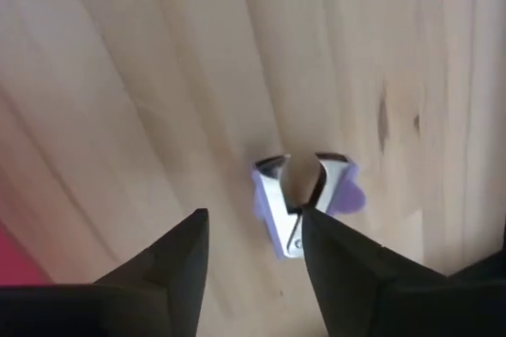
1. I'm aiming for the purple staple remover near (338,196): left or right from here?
Right.
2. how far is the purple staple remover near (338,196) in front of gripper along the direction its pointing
2.3 centimeters.
